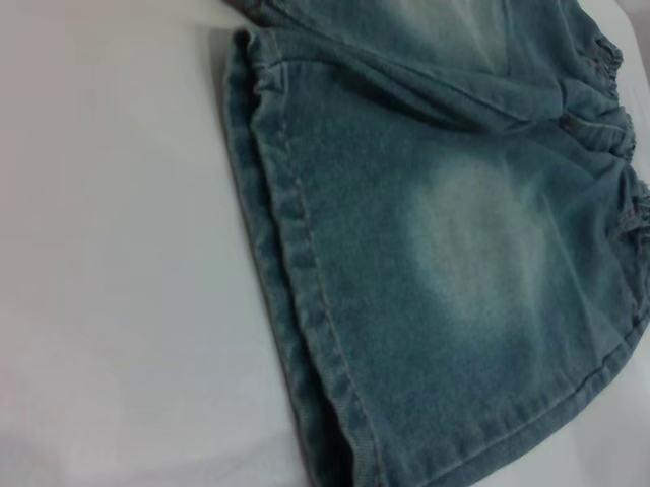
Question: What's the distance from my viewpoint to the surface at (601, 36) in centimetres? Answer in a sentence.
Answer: The camera is 57.1 centimeters from the surface at (601, 36).

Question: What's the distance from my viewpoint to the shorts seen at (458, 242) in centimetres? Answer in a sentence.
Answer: The camera is 30.0 centimeters from the shorts seen at (458, 242).

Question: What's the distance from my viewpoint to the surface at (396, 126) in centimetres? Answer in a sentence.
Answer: The camera is 27.5 centimeters from the surface at (396, 126).

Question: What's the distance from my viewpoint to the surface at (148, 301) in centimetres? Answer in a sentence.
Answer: The camera is 16.9 centimeters from the surface at (148, 301).

